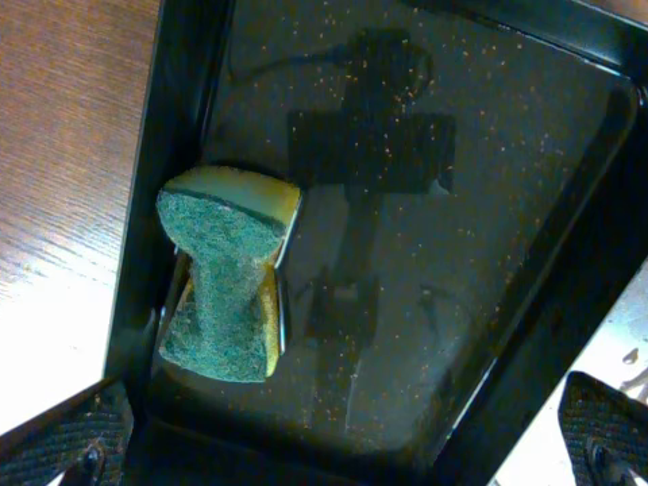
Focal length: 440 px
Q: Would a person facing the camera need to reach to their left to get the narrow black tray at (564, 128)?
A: Yes.
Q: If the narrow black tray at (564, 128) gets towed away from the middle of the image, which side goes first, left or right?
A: Right.
